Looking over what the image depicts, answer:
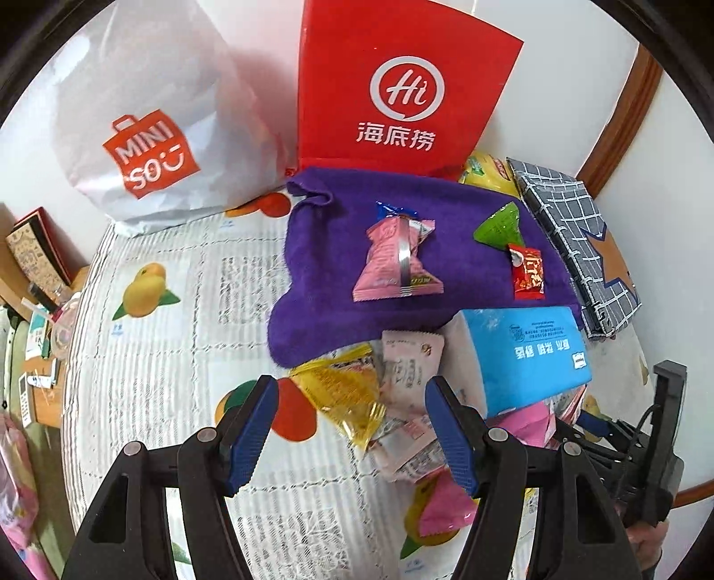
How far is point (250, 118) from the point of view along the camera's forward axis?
0.719 ft

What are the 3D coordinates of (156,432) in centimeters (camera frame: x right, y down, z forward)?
(-16.3, 10.2, 16.9)

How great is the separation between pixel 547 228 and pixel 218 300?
0.46m

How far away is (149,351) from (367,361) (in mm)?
198

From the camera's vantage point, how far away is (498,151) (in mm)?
419

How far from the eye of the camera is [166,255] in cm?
25.2

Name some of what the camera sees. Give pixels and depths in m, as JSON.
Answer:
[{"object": "purple towel", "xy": [321, 312], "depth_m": 0.206}, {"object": "white shopping bag", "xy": [147, 134], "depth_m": 0.160}, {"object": "red bag", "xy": [402, 89], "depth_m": 0.221}, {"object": "blue tissue pack", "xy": [527, 353], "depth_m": 0.188}, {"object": "yellow packet", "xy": [344, 393], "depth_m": 0.175}, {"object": "pale pink packet", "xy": [411, 366], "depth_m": 0.211}]

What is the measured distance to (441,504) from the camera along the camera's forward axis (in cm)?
16.1

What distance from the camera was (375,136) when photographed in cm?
27.5

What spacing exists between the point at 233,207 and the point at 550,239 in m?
0.46

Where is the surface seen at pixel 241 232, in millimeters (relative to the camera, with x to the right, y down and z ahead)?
(-123, -86, 280)

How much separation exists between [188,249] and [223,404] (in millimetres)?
176

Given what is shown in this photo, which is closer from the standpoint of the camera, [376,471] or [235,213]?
[376,471]

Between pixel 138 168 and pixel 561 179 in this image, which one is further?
pixel 561 179

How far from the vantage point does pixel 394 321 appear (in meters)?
0.22

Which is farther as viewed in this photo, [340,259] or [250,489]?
[340,259]

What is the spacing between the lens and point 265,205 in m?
0.31

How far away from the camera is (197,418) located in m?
0.18
